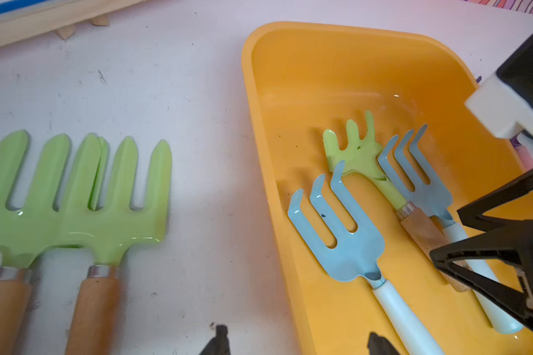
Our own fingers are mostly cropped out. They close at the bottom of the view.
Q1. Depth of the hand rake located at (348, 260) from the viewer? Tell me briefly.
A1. Roughly 24 centimetres from the viewpoint.

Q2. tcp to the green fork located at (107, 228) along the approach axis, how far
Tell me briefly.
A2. 10 centimetres or so.

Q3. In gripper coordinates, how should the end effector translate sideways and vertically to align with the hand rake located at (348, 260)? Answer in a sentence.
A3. To center the hand rake located at (348, 260) on the tool axis, the gripper moves 5 centimetres to the right and 7 centimetres down.

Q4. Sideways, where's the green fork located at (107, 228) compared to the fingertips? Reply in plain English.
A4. For the green fork located at (107, 228): 13 centimetres to the left.

